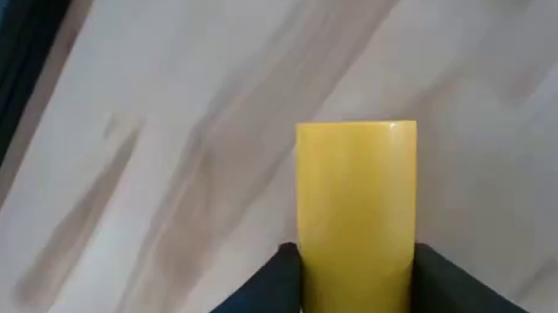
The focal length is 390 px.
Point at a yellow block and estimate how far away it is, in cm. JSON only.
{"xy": [355, 156], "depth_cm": 8.6}
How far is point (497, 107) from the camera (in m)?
0.10
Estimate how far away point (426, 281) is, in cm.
8.5
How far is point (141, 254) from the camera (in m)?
0.15
